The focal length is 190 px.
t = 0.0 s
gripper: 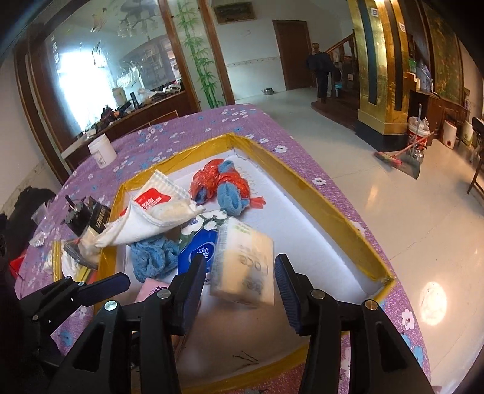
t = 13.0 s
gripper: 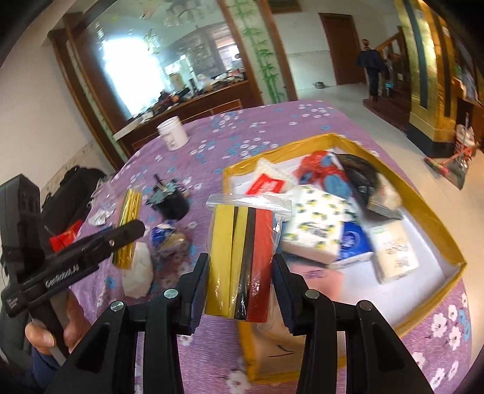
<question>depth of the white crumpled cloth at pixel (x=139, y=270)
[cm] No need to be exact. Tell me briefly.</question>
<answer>Approximately 24 cm.</answer>
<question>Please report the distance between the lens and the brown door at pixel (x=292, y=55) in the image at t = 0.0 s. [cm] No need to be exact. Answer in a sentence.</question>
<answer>The camera is 330 cm from the brown door at pixel (x=292, y=55) in the image at t = 0.0 s.</answer>
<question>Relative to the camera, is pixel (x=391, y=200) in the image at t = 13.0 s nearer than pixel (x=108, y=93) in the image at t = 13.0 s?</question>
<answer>Yes.</answer>
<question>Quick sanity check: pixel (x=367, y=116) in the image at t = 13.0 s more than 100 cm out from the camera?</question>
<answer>Yes.</answer>
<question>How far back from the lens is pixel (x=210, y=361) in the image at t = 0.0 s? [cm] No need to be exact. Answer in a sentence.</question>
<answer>Pixel (x=210, y=361) in the image at t = 0.0 s sits about 11 cm away.</answer>
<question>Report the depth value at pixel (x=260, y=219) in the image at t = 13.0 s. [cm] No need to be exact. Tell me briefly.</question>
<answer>Looks like 13 cm.</answer>
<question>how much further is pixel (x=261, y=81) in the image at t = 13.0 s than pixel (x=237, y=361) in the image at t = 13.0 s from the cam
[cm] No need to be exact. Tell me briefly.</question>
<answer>About 99 cm further away.</answer>
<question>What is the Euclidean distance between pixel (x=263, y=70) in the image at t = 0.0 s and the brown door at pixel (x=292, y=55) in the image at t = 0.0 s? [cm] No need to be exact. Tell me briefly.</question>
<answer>That's roughly 92 cm.</answer>
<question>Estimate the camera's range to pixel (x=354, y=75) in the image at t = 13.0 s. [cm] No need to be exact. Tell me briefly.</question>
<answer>Roughly 307 cm.</answer>
